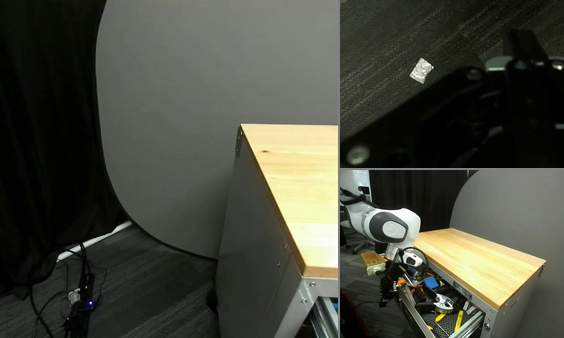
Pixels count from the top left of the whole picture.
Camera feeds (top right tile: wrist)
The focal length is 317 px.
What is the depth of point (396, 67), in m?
0.96
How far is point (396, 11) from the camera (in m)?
0.95
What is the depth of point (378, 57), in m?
0.96
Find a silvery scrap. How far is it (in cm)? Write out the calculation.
Pixel: (421, 70)
Edges: (415, 80), (427, 61)
Span in pixels = √((427 − 415)² + (80 − 61)²) = 22 px
Actual span ≈ 6.7 cm
Distance from the camera = focal length × actual span / span in pixels = 317 × 6.7 / 22 = 96.5 cm
